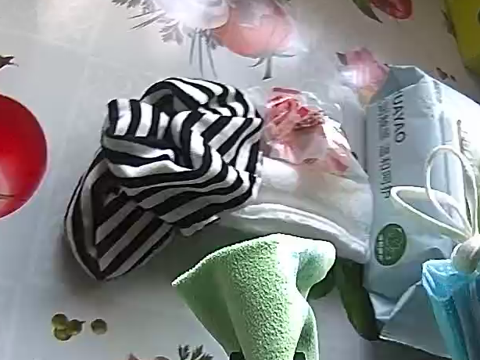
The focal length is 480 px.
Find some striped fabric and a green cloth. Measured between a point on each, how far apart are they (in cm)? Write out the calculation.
Striped fabric: pixel (175, 163), depth ≈ 19.4 cm
Green cloth: pixel (248, 289), depth ≈ 10.9 cm
Offset across the image ≈ 5.5 cm
Depth offset = 19.4 − 10.9 = 8.5 cm
Straight-line distance = √(offset across the image² + depth offset²) = √(5.5² + 8.5²) = 10.1 cm
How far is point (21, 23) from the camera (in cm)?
22.2
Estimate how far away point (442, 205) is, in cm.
24.4
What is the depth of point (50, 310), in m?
0.201
